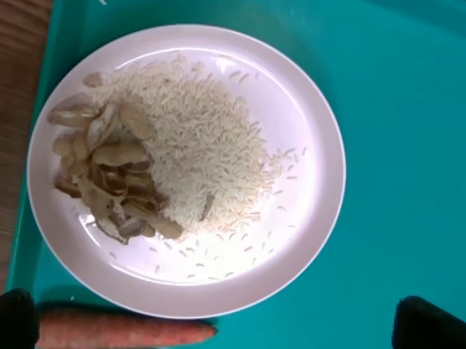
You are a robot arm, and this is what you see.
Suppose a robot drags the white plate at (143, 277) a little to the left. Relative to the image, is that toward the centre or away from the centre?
away from the centre
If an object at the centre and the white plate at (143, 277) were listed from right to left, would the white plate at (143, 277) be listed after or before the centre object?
after
